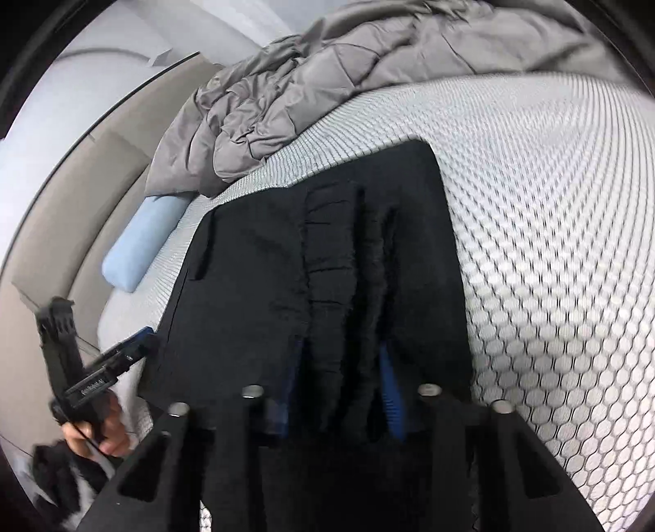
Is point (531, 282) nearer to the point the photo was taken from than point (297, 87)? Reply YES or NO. YES
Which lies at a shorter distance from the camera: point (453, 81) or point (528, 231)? point (528, 231)
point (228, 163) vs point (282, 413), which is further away point (228, 163)
